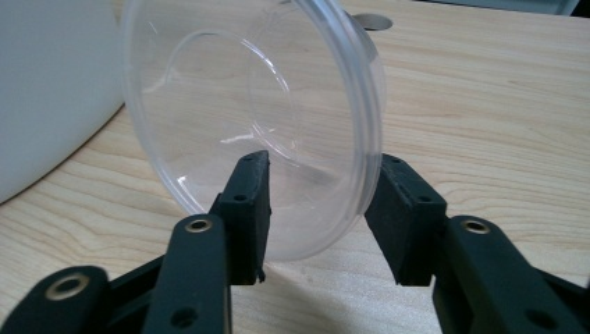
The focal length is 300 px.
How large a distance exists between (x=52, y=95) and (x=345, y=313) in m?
0.192

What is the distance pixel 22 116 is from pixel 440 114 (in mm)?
255

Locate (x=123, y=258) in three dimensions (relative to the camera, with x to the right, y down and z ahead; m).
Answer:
(-0.082, 0.044, 0.144)

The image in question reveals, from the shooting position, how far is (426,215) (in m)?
0.073

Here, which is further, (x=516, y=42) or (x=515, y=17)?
(x=515, y=17)

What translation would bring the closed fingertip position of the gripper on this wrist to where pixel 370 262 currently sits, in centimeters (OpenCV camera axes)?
(2.7, 3.8, 2.8)

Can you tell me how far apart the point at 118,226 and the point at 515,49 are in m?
0.357

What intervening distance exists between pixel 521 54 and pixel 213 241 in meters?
0.334

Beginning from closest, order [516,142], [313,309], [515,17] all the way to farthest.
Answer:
1. [313,309]
2. [516,142]
3. [515,17]

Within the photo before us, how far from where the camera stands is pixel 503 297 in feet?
0.165

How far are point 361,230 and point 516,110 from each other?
0.537 feet

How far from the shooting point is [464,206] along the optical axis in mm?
162

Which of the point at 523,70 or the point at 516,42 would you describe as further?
the point at 516,42

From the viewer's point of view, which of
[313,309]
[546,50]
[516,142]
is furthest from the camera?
[546,50]

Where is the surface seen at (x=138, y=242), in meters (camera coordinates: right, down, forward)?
(-0.077, 0.038, 0.149)

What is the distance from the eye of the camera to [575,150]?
0.191 metres

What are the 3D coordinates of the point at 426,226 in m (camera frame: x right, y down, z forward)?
(0.032, 0.015, 0.074)

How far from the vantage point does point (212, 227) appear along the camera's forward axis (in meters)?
0.069

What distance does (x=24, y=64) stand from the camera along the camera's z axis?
5.98 inches

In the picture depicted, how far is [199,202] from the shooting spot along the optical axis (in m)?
0.152

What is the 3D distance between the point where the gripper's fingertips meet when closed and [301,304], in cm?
5.4

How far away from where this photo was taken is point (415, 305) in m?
0.127

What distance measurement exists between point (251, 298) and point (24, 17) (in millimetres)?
173

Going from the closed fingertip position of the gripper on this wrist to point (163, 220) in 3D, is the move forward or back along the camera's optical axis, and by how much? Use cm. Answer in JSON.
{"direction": "forward", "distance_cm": 4.6}

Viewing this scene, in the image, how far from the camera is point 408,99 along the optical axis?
230 mm

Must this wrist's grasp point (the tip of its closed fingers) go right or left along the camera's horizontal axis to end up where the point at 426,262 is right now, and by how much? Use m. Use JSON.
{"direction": "right", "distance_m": 0.025}

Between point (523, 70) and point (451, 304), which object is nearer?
point (451, 304)
